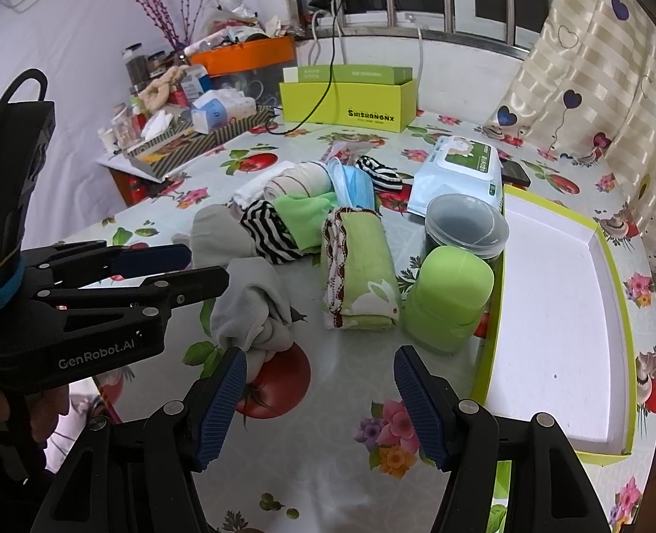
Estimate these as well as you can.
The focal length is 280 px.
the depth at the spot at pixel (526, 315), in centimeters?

20 cm

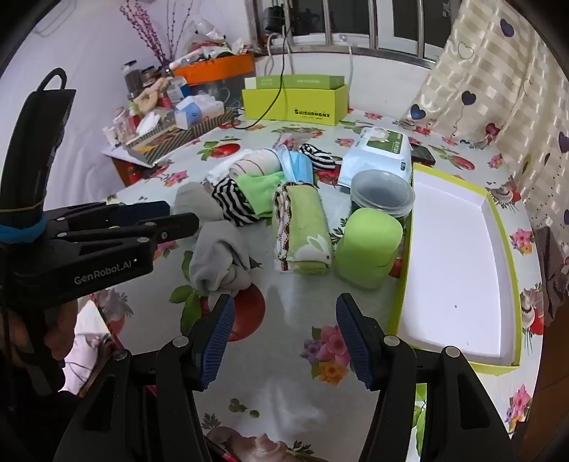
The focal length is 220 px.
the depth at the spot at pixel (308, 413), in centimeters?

13 cm

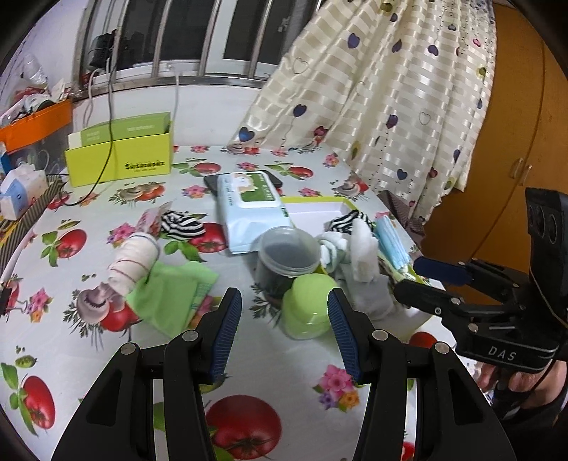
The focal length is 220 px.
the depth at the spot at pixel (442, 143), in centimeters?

66 cm

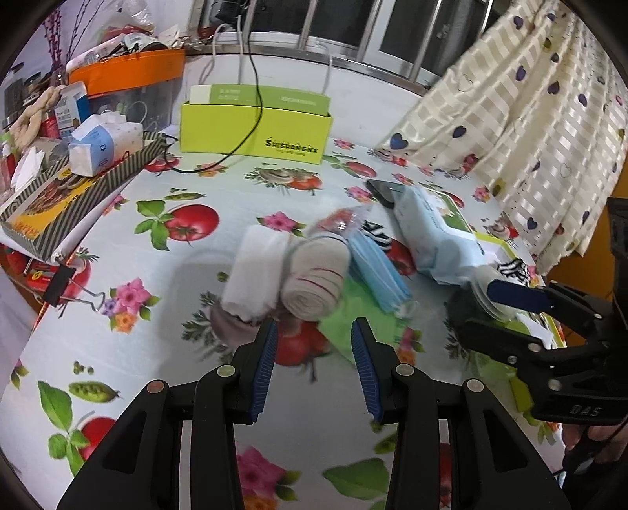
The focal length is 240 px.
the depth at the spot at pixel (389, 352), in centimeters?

9 cm

